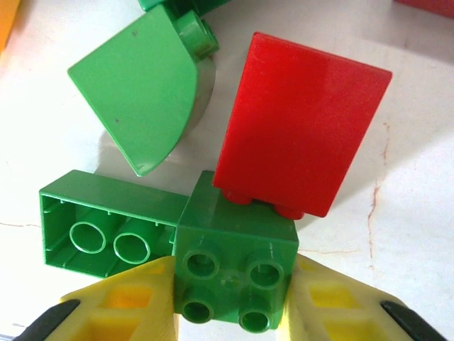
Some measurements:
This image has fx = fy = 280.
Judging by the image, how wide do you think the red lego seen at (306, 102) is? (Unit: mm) I'd say 31 mm.
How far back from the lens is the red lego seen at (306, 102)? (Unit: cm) About 6.3 cm from the camera.
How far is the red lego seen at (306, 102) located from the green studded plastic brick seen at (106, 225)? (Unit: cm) Approximately 7.7 cm.
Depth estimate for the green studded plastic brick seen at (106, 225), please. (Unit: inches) 3.8 in from the camera.
